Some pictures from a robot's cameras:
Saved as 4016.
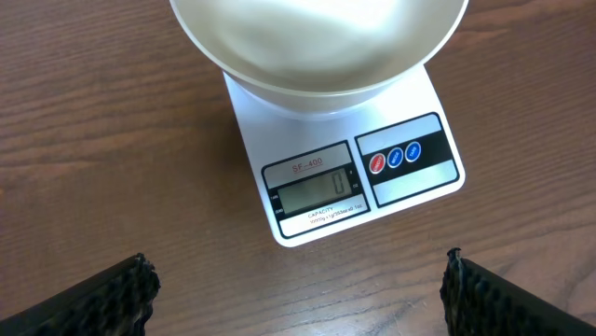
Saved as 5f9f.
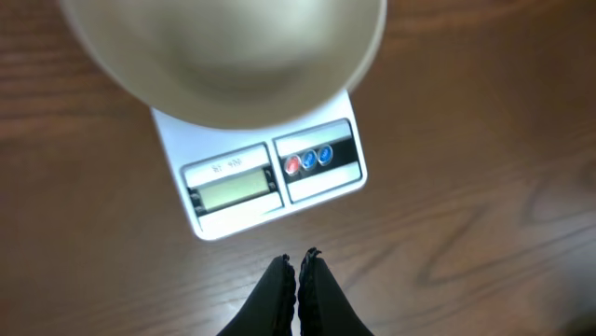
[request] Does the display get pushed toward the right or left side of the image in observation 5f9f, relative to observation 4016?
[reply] left
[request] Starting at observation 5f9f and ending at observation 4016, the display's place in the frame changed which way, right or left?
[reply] right
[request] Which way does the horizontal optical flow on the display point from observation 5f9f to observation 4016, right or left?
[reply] right
